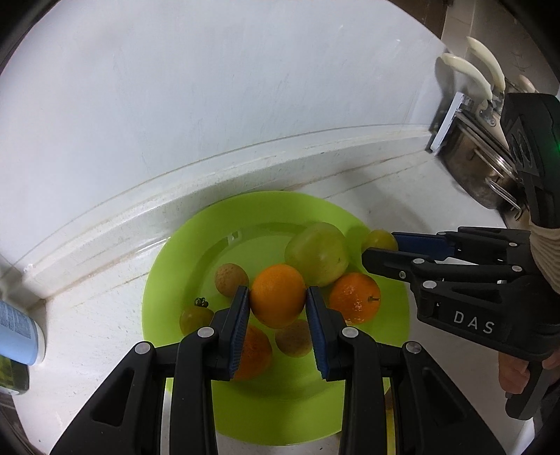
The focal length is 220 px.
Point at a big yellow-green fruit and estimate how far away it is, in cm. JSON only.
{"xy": [317, 251], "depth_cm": 14.7}
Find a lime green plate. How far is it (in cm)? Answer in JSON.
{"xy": [288, 405], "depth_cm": 11.6}
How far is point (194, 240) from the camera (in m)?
0.178
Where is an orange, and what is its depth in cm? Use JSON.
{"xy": [277, 297], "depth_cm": 10.5}
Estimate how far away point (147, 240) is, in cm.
18.3
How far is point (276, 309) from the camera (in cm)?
10.5
